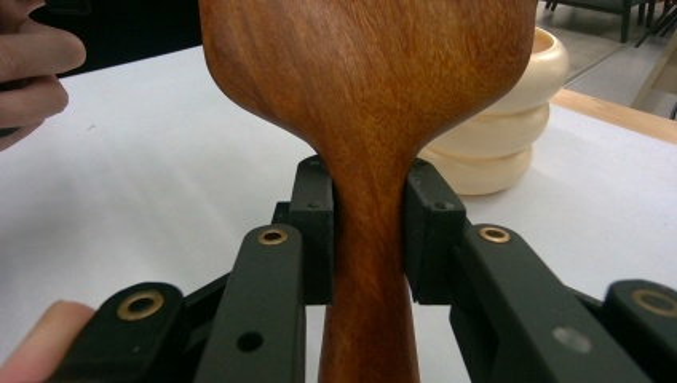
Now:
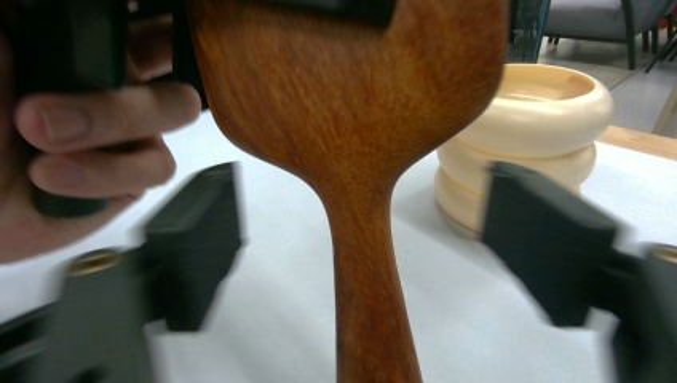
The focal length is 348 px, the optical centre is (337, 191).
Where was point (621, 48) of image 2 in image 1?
[617, 19]
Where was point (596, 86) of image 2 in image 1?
[554, 46]
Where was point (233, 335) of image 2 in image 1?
[181, 273]
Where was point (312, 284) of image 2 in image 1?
hidden
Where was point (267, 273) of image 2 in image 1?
[220, 217]
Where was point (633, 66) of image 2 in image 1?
[624, 39]
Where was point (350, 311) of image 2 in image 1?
moved
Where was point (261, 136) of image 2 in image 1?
moved
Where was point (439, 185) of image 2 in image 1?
hidden
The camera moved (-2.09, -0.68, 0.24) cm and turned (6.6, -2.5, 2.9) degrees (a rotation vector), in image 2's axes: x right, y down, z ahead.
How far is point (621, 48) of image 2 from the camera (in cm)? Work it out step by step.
In image 1: (617, 19)
Lens distortion: small
With the camera's turn undone = (617, 19) rotated by (-6.6, 2.5, -2.9) degrees = (619, 48)
Disparity in x = 619 - 621 = -2 px, too small to triangulate
Depth ~ 314.6 cm
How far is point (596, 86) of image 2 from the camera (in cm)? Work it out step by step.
In image 1: (554, 46)
Lens distortion: small
With the camera's turn undone = (554, 46) rotated by (-6.6, 2.5, -2.9) degrees = (559, 77)
Disparity in x = 559 - 596 = -37 px
Pixels from centre = 559 - 337 = 222 px
Depth = (focal length * move right - pixels from centre * move ahead) / disparity = (348 * (-2.09) - 222 * 0.24) / (-37) = (-727.32 - 53.28) / (-37) = -780.6 / (-37) = 21.1 cm
